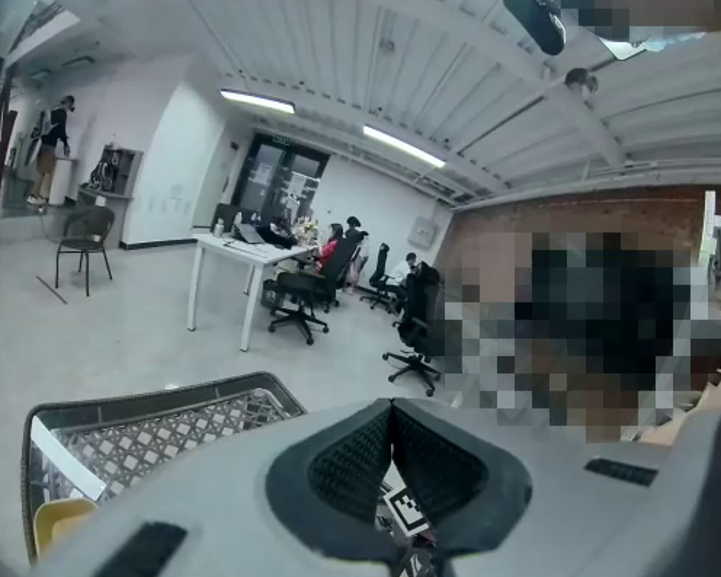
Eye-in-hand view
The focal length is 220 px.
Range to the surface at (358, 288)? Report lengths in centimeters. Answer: About 498 cm.
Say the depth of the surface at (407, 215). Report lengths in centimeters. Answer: About 457 cm.
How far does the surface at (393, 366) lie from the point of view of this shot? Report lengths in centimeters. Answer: About 218 cm.
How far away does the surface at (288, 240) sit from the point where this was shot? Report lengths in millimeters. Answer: About 2267 mm.
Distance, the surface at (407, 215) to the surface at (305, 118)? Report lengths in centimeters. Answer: About 279 cm.
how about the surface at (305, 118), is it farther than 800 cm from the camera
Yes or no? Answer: No.
